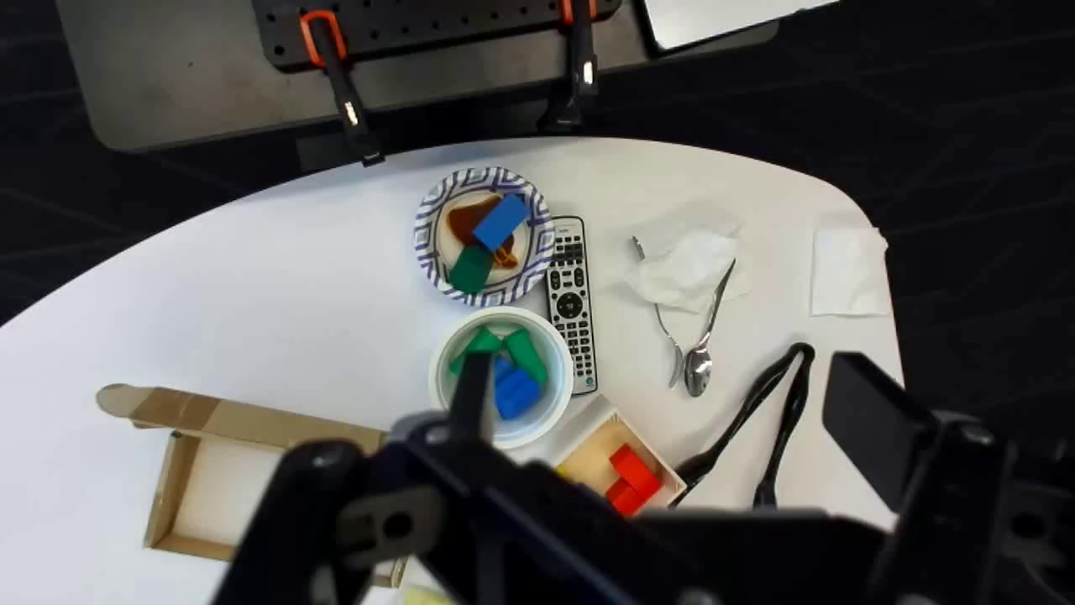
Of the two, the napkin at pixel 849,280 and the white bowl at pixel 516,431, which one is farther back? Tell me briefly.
The napkin is further.
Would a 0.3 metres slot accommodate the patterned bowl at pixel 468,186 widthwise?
yes
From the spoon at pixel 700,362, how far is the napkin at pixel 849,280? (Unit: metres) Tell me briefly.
About 0.237 metres apart.
